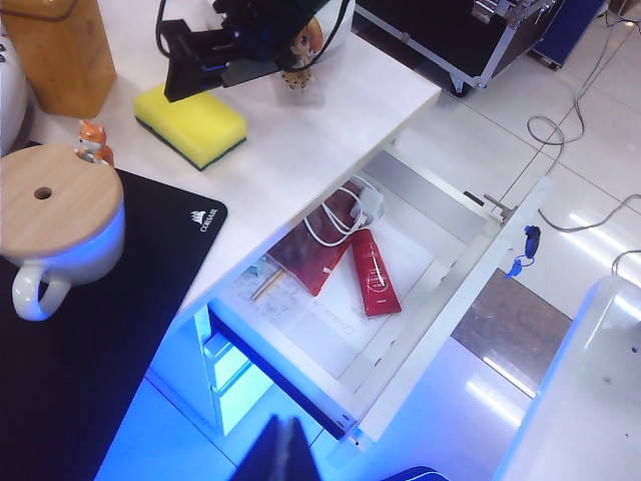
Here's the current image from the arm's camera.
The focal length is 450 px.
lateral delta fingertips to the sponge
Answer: 13.1 centimeters to the left
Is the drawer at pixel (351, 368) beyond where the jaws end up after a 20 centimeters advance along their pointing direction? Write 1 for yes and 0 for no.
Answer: 1
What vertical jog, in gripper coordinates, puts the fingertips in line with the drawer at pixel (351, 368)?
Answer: 30.5 centimeters down
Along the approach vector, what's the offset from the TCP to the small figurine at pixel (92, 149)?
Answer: 28.5 centimeters
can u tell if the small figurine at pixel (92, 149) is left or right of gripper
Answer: left
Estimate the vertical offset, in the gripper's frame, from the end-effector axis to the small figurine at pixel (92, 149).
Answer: 3.2 centimeters down
